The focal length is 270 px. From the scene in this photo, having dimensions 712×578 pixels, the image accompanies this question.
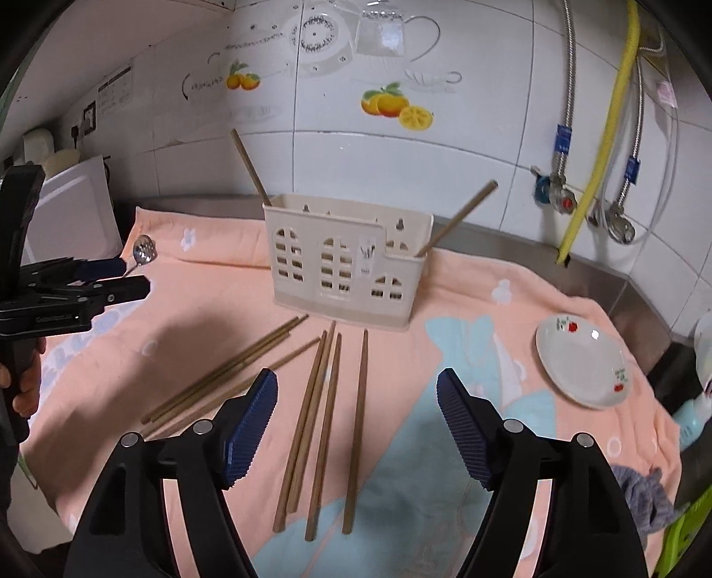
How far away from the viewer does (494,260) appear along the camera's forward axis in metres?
0.371

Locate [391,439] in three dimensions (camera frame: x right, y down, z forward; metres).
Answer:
(0.035, 0.129, 0.235)

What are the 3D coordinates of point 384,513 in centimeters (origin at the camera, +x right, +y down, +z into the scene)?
(2.4, 17.3, 17.6)

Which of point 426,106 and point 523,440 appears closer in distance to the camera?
point 523,440

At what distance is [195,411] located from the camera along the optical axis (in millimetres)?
231

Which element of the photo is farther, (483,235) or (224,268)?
(224,268)

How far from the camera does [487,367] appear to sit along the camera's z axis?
0.310 m

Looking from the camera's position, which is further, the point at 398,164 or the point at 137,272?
the point at 137,272

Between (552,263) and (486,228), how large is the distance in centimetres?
12.6

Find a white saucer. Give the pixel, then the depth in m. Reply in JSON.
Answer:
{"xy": [582, 369], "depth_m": 0.288}

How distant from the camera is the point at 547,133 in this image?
26.0 cm

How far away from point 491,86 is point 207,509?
17.67 inches

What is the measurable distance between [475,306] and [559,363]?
16.1 centimetres

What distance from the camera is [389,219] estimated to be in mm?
324

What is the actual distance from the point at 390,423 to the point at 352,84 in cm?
42.0

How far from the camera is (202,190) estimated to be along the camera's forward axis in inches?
16.82

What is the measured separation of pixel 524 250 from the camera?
0.354 m

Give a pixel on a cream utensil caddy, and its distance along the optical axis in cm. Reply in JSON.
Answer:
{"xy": [345, 270], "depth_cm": 31.0}

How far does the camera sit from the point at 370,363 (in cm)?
30.7

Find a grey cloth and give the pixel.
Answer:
[641,489]

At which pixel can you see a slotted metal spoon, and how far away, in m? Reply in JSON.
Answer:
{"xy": [142, 253], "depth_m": 0.433}
